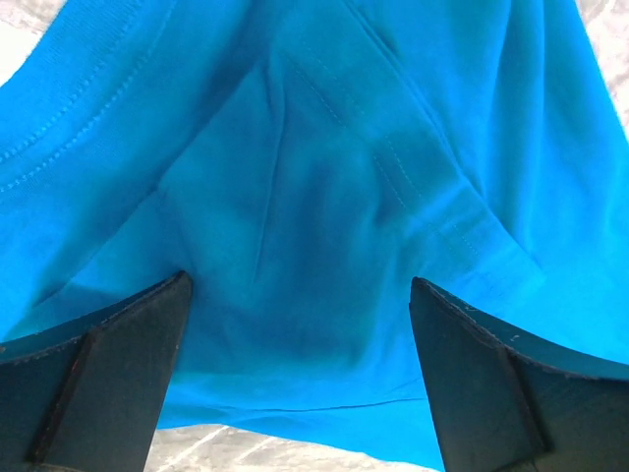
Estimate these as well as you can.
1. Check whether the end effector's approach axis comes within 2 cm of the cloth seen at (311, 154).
Nope.
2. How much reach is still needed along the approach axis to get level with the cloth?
2.8 cm.
